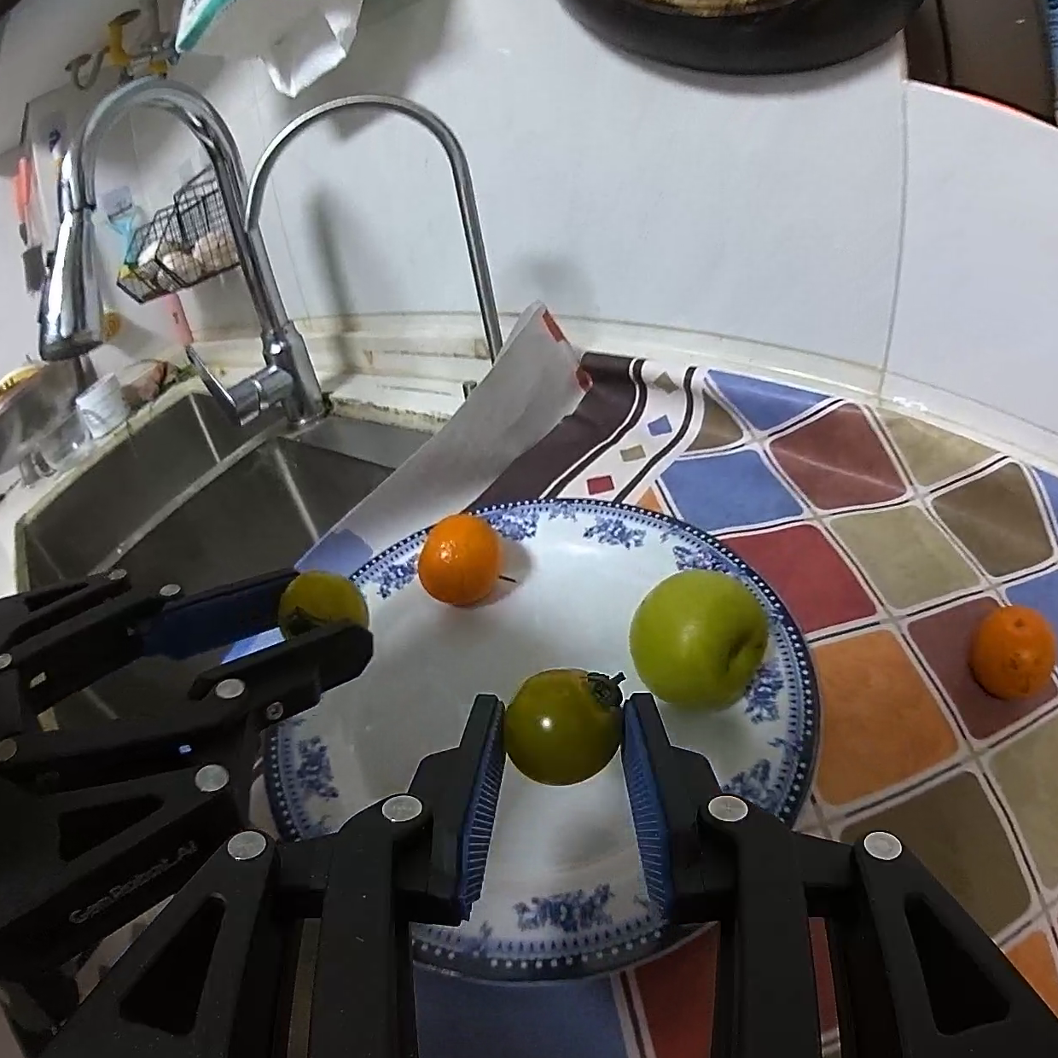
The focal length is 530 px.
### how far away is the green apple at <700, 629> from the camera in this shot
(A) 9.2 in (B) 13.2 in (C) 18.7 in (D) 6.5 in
D

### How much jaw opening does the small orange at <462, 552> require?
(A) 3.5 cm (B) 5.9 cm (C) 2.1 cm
A

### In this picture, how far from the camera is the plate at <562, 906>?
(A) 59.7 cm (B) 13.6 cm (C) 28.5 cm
B

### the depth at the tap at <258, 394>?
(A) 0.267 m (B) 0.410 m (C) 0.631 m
B

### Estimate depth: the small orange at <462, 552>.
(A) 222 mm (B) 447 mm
A

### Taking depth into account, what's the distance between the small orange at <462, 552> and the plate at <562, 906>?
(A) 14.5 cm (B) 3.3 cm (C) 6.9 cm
A

